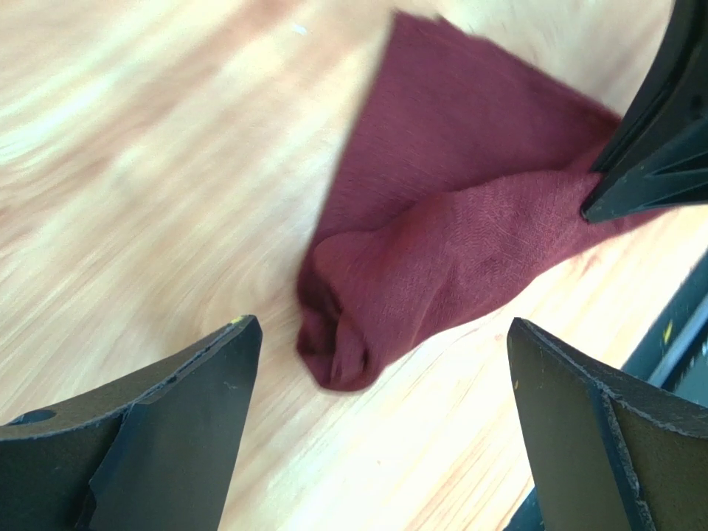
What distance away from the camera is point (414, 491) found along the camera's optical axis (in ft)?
0.76

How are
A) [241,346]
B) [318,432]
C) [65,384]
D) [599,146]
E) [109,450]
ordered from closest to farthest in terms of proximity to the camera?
[109,450]
[241,346]
[65,384]
[318,432]
[599,146]

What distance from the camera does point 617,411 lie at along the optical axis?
0.08 metres

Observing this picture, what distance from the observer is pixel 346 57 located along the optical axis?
8.99 inches

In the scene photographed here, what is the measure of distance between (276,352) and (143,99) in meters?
0.12

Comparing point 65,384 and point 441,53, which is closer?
point 65,384

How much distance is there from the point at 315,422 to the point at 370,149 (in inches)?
5.15

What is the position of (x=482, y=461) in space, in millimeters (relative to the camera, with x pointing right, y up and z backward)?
(67, -101, -242)

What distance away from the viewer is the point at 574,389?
9.4 cm

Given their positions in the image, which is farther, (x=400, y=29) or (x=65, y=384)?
(x=400, y=29)

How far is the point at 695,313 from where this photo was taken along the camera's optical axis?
287 millimetres

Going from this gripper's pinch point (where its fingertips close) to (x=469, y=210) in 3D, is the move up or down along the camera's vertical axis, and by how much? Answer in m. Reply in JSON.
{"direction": "up", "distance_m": 0.044}

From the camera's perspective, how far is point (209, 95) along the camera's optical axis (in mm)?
212

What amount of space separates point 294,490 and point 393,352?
82 mm

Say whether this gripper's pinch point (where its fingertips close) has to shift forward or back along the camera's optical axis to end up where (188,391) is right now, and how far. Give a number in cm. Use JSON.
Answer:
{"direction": "back", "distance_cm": 5.2}

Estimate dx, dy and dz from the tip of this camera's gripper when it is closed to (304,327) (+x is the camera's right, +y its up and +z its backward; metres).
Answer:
(-0.031, -0.007, -0.069)

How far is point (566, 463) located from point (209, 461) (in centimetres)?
7.8

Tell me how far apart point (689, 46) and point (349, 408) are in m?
0.20

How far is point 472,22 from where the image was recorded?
246 mm

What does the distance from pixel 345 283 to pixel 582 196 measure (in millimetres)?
121

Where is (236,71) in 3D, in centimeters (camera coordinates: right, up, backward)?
(-5.1, 8.5, -21.5)

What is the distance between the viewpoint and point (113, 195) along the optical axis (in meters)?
0.20

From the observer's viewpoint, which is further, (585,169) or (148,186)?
(585,169)

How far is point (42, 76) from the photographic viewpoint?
196mm

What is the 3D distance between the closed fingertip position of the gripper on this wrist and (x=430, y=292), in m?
0.06

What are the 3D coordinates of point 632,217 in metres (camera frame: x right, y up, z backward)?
(0.161, 0.028, -0.266)

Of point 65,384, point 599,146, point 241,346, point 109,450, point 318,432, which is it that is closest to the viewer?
point 109,450
